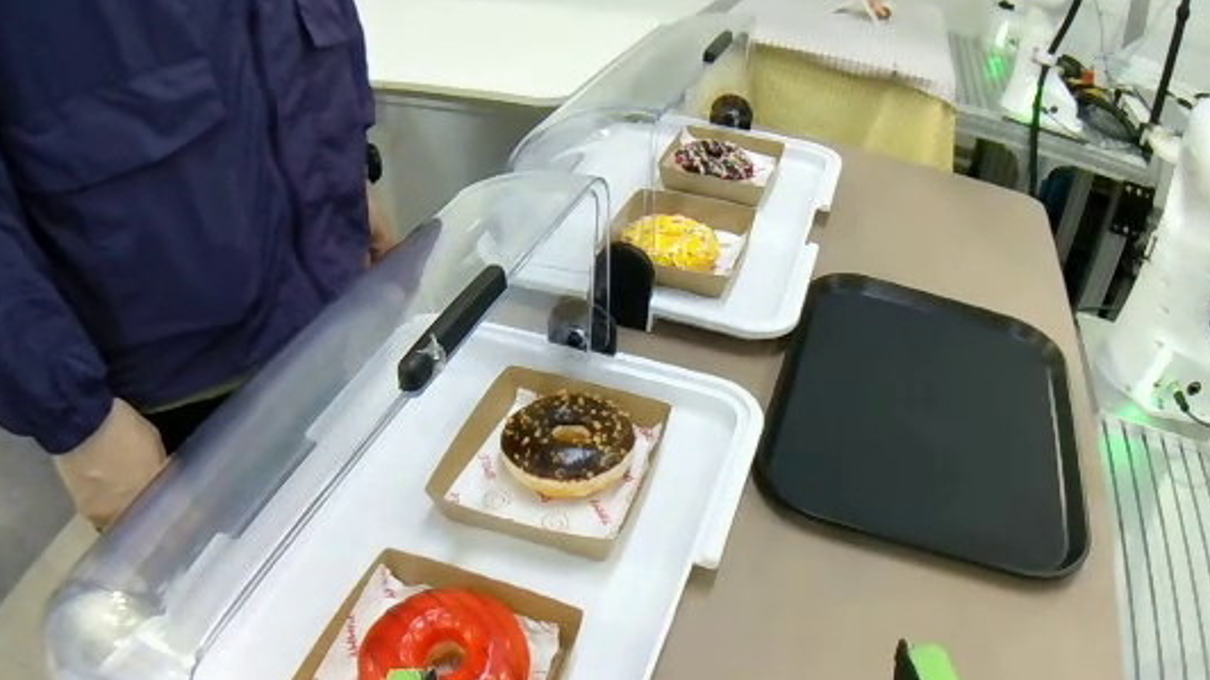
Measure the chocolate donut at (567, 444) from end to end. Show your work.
Physical size ≈ 9.0 cm
Edges: (501, 444), (633, 444)
Apparent size = 633 − 501 = 132 px
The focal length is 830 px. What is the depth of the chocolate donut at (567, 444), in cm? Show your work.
Depth = focal length × physical size ÷ apparent size = 830 × 9.0 ÷ 132 = 56.6 cm
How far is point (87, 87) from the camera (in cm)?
44.4
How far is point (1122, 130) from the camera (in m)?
1.695
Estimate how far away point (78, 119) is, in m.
0.449
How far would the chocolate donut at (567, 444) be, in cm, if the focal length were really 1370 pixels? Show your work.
Depth = focal length × physical size ÷ apparent size = 1370 × 9.0 ÷ 132 = 93.4 cm
